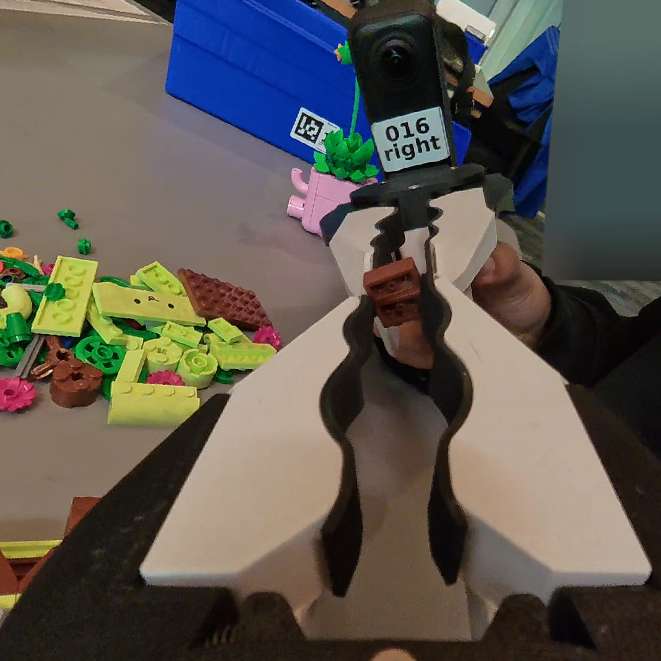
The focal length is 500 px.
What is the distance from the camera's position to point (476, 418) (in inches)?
3.34

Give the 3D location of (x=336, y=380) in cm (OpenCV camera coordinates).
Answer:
(0.3, 1.0, 9.9)

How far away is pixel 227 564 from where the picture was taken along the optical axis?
67mm

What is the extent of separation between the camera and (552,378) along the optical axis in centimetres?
9.2

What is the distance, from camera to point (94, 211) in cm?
30.6

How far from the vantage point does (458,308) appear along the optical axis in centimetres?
11.7

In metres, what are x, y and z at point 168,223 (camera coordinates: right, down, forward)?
(-0.094, -0.066, 0.327)

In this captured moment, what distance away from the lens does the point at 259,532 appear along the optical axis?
0.070m

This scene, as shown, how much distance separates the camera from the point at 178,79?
1.561ft

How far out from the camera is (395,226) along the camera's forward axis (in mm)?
226

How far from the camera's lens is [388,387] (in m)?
0.294
